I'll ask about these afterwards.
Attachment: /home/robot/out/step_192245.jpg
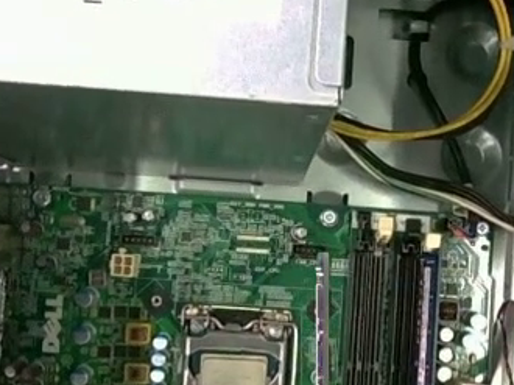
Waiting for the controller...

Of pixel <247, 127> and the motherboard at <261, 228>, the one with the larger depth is the motherboard at <261, 228>.
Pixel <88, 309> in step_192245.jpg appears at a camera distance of 28.3 centimeters.
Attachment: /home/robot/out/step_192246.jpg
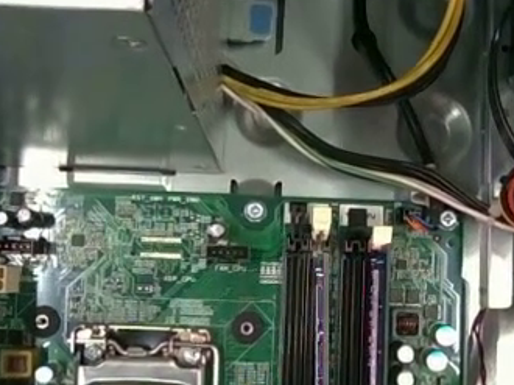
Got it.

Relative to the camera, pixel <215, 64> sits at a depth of 20.6 centimeters.
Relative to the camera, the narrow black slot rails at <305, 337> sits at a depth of 22.1 centimeters.
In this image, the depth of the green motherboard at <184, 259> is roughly 23.1 centimeters.
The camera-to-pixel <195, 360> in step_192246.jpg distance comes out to 22.3 centimeters.
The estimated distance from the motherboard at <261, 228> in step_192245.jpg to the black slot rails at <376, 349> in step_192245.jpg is 7.7 centimeters.
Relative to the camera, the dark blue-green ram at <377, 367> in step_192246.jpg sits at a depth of 21.1 centimeters.
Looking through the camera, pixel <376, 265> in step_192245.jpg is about 27.9 centimeters away.
